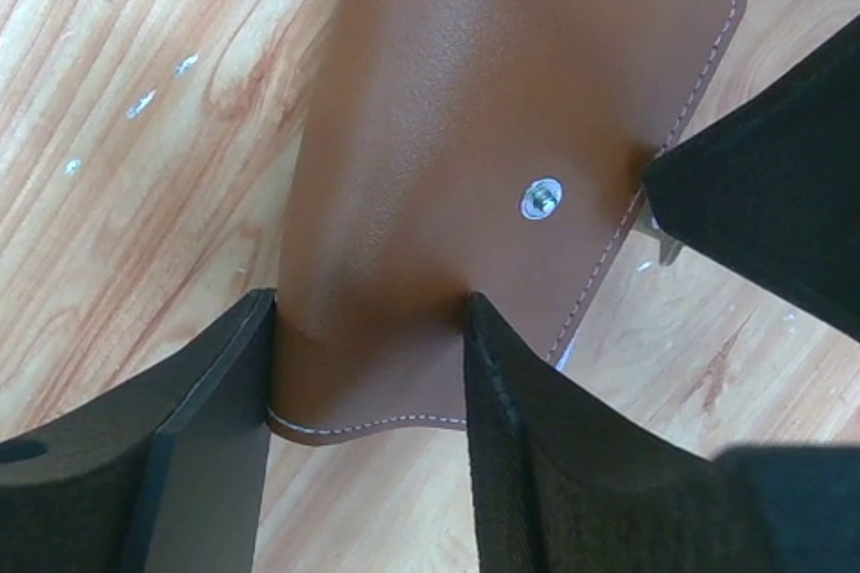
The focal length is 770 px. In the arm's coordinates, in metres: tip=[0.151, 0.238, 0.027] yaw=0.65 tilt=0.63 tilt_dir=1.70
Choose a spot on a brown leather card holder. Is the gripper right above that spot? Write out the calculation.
Brown leather card holder: pixel (539, 15)
Spot straight below the gripper: (366, 309)
Gap right in the picture ≈ 0.028 m
Gap up in the picture ≈ 0.055 m
Picture right, in the arm's axes = (cos(yaw), sin(yaw)) = (cos(0.65), sin(0.65)) = (0.796, 0.605)
Picture up, in the arm's axes = (-sin(yaw), cos(yaw)) = (-0.605, 0.796)
Move = gap right × picture right + gap up × picture up = 0.028 × (0.796, 0.605) + 0.055 × (-0.605, 0.796) = (-0.011, 0.061) m
Goal = tip + move = (0.151, 0.238) + (-0.011, 0.061) = (0.140, 0.299) m
Length of the move = √((-0.011)² + 0.061²) = 0.062 m
Lined up (within 0.02 m)? 0.062 ≥ 0.02, so no
